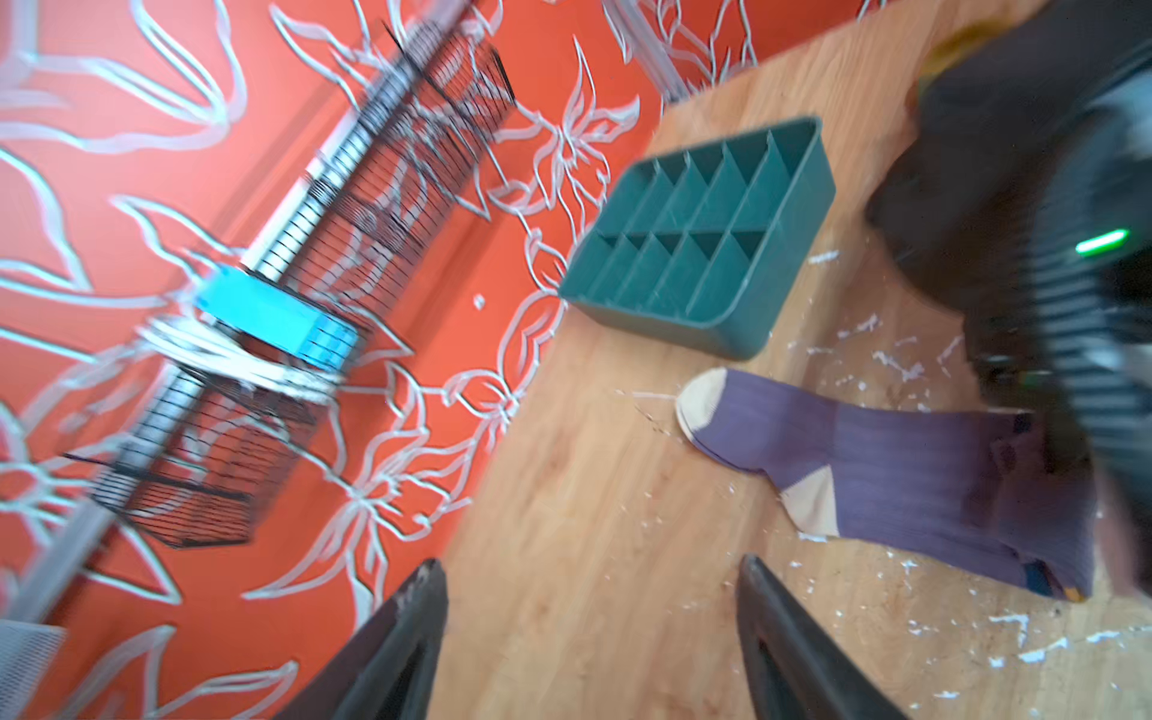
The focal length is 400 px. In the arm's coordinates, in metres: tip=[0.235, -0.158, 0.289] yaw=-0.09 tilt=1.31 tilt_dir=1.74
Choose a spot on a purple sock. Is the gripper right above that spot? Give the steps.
Purple sock: at (903, 474)
Where the gripper would land: (892, 674)
Offset right in the picture: about 0.056 m
Offset up in the picture: about 0.100 m
Picture right, in the arm's axes = (cos(yaw), sin(yaw)) = (cos(-0.09), sin(-0.09)) = (0.996, -0.090)
Picture up, in the arm's axes = (-sin(yaw), cos(yaw)) = (0.090, 0.996)
Move = offset right * picture right + offset up * picture up = 0.056 * (0.996, -0.090) + 0.100 * (0.090, 0.996) = (0.065, 0.095) m
Goal = tip + move = (0.235, -0.158) + (0.065, 0.095) = (0.300, -0.063) m
Length of the move = sqrt(0.065^2 + 0.095^2) = 0.115 m
Lined up (within 0.02 m)? 0.115 >= 0.02, so no
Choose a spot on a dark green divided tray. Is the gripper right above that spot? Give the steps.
Dark green divided tray: at (717, 324)
Where the gripper would land: (892, 674)
Offset right in the picture: about -0.014 m
Offset up in the picture: about 0.231 m
Picture right, in the arm's axes = (cos(yaw), sin(yaw)) = (cos(-0.09), sin(-0.09)) = (0.996, -0.090)
Picture up, in the arm's axes = (-sin(yaw), cos(yaw)) = (0.090, 0.996)
Move = offset right * picture right + offset up * picture up = -0.014 * (0.996, -0.090) + 0.231 * (0.090, 0.996) = (0.007, 0.231) m
Goal = tip + move = (0.235, -0.158) + (0.007, 0.231) = (0.242, 0.073) m
Length of the move = sqrt(0.007^2 + 0.231^2) = 0.231 m
Lined up (within 0.02 m)? 0.231 >= 0.02, so no
